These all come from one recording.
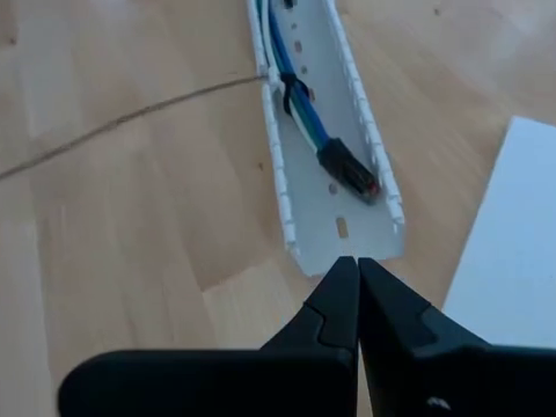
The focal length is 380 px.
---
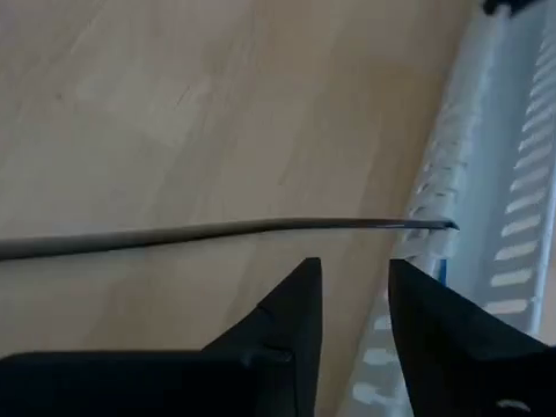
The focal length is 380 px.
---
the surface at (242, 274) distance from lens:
7 inches.
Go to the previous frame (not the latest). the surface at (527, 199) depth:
8 inches.
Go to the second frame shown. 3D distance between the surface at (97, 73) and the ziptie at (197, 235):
3 inches.
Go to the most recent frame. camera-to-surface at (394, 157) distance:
9 inches.
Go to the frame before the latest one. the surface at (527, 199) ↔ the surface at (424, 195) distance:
2 inches.
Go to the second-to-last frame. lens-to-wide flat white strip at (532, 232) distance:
7 inches.
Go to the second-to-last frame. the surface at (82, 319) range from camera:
9 inches.
